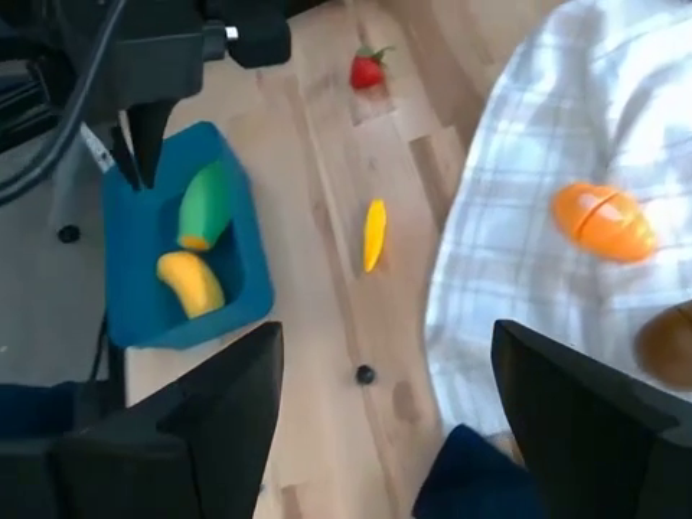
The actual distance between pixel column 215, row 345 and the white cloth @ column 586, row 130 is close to 0.36 metres.
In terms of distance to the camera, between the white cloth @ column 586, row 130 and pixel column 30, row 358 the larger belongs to pixel column 30, row 358.
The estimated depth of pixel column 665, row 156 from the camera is 0.33 metres.
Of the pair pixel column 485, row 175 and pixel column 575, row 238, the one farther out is pixel column 485, row 175.
